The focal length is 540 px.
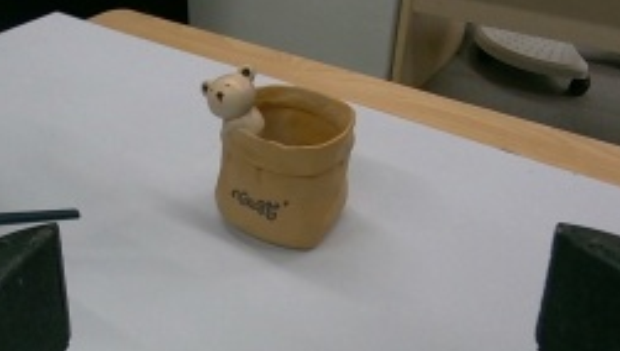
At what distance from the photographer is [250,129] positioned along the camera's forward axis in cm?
29.9

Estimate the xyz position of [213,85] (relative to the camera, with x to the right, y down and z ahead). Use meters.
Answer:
(-0.053, -0.049, 0.294)

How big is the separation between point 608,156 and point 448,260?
220mm

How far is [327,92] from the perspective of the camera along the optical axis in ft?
1.775

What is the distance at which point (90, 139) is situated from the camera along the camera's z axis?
426 millimetres

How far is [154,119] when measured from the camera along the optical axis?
45.6 cm

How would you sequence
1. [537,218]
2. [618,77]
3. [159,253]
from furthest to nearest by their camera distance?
[618,77] → [537,218] → [159,253]

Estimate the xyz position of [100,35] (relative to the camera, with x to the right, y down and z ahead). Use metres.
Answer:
(-0.239, -0.159, 0.599)

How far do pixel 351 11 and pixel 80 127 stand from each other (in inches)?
49.95

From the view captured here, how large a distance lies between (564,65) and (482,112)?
1451mm

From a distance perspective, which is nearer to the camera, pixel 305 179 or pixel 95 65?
pixel 305 179

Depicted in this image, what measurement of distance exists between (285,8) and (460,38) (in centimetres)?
71.3

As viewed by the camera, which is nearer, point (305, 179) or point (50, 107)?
point (305, 179)

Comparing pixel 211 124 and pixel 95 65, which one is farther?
pixel 95 65

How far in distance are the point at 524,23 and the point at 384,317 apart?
131.5 cm

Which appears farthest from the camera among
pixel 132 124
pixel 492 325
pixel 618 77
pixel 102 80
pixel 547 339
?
pixel 618 77

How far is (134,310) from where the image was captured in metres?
0.286

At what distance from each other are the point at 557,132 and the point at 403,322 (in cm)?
28.9

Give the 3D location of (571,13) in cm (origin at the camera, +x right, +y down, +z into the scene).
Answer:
(61.3, -37.9, 136.5)

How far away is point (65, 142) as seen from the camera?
0.422 metres

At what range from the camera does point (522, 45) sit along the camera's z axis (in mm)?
1873

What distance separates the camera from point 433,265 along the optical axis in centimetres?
32.8

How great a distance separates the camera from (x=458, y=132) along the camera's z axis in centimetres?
49.1
